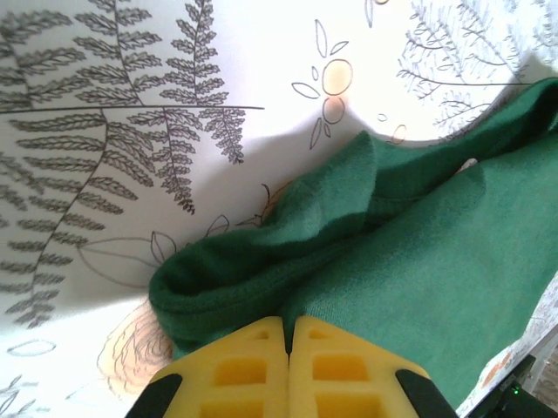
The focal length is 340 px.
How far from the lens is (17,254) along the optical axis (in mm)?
73

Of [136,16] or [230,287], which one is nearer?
[136,16]

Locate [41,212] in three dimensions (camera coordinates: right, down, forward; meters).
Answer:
(-0.052, 0.001, 0.072)

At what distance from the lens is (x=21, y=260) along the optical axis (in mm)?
74

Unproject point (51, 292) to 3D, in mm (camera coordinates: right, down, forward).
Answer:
(-55, 20, 80)

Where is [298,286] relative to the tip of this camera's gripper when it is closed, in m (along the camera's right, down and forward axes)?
(0.003, -0.010, 0.014)

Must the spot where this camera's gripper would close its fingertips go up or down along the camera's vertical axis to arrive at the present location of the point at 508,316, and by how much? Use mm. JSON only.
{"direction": "down", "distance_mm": 45}

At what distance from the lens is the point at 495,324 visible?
0.24 m

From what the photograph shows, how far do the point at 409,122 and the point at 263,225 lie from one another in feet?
0.24

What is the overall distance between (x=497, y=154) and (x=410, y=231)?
0.09 m

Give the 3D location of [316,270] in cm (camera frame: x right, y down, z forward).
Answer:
(1.2, 2.0, 11.2)

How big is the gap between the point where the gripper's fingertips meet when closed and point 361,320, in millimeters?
34

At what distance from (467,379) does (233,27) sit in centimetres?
27.7

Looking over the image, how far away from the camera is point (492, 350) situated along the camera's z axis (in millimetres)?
258

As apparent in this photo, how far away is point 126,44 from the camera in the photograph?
0.07 m

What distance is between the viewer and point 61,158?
71 millimetres

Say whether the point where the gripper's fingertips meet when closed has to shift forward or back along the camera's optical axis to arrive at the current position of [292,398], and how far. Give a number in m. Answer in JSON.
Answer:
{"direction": "back", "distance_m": 0.038}

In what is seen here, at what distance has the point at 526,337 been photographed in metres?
0.48

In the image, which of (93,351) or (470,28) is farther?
(470,28)

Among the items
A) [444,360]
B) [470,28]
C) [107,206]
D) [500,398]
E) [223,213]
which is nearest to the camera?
[107,206]

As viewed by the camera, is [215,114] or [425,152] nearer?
[215,114]

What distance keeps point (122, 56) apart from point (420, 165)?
120 millimetres

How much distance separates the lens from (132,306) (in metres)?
0.09

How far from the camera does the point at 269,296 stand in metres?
0.10

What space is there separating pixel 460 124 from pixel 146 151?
0.473 ft

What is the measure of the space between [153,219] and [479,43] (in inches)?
5.91

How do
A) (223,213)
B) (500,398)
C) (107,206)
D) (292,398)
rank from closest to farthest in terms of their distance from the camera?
(292,398) < (107,206) < (223,213) < (500,398)
